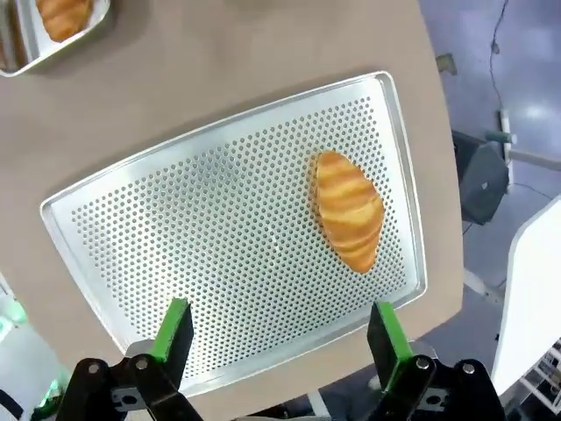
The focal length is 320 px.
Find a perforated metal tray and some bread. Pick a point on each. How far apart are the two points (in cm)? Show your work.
Perforated metal tray: pixel (205, 218), depth ≈ 32.1 cm
Bread: pixel (349, 202), depth ≈ 30.7 cm
Difference in the image plane ≈ 14.6 cm
Depth difference = 32.1 - 30.7 = 1.4 cm
Total distance = √(difference in the image plane² + depth difference²) = √(14.6² + 1.4²) = 14.7 cm
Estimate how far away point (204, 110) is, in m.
0.291
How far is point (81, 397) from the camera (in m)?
0.068
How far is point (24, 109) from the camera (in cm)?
23.9
